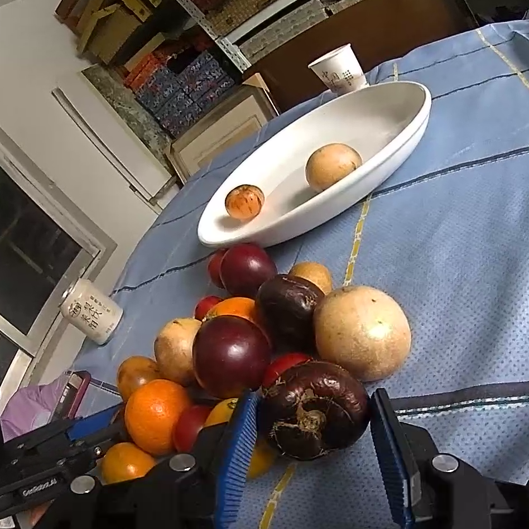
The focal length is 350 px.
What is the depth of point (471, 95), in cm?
26.6
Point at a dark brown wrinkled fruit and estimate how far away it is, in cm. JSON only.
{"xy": [314, 410], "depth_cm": 11.7}
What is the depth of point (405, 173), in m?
0.239
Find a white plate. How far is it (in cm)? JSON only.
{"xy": [383, 120], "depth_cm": 31.1}
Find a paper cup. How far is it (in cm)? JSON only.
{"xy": [339, 70], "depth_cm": 40.7}
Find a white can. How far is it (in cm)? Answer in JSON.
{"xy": [85, 307], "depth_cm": 38.5}
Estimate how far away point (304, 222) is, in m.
0.225
